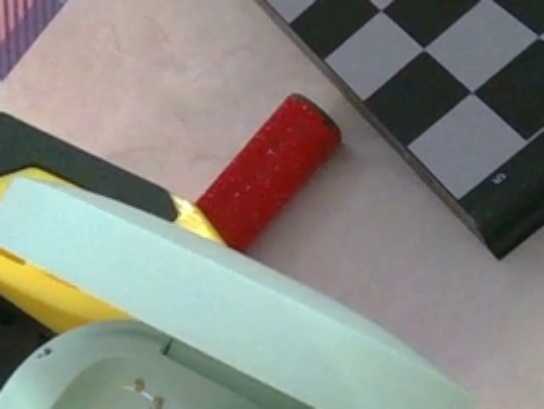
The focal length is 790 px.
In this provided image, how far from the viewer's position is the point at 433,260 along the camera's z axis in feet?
1.30

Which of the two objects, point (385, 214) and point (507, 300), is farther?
point (385, 214)

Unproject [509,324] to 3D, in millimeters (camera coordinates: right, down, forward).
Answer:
(110, 56, 363)

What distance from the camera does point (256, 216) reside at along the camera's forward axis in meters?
0.43

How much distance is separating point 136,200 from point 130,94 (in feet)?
1.42

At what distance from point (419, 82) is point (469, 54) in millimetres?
27

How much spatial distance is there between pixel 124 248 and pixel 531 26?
34.0 centimetres

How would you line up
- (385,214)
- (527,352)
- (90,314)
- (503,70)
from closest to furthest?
1. (90,314)
2. (527,352)
3. (503,70)
4. (385,214)

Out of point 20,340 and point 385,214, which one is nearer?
point 20,340

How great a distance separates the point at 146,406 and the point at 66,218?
0.107 feet

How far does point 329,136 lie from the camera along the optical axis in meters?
0.44

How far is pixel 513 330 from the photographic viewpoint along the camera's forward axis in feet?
1.18

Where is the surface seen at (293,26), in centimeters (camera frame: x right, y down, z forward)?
(1.2, -10.0, 45.4)

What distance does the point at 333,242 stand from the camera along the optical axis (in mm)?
426

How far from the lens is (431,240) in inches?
15.77

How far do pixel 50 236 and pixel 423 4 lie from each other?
36.2 centimetres

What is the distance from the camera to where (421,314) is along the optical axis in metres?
0.38

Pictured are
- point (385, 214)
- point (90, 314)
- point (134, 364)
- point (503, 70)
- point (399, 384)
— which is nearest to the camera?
point (399, 384)

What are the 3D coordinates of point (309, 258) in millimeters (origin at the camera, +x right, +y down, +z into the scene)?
(21, 30, 429)

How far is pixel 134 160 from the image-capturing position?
526 millimetres

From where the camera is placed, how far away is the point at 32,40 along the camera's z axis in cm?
70.8

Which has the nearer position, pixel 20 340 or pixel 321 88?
pixel 20 340

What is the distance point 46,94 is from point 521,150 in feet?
1.25
